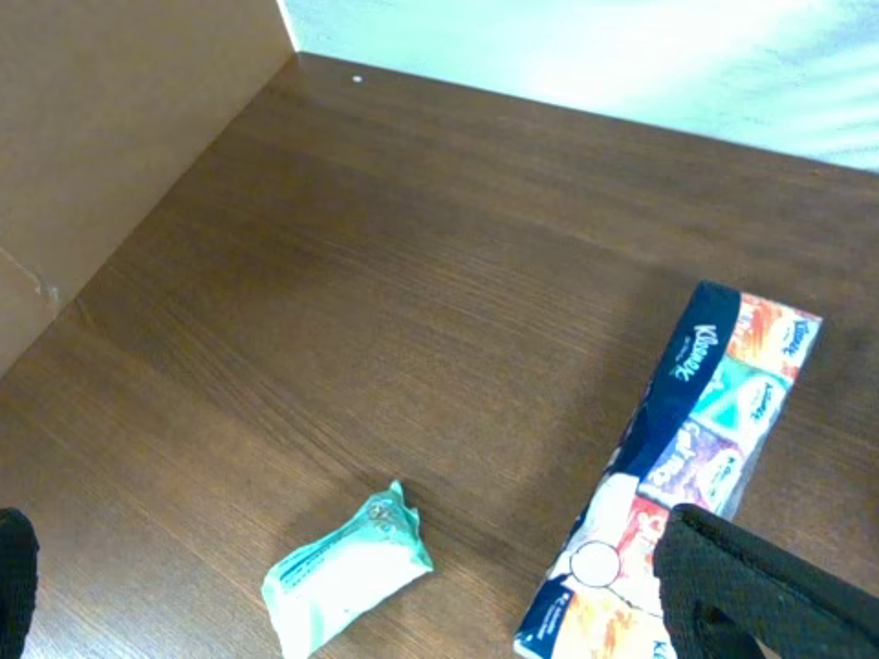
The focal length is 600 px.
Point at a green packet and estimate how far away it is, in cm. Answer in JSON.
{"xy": [341, 573], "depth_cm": 37.2}
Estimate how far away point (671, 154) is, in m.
0.527
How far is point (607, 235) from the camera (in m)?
0.501
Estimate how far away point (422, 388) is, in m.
0.469
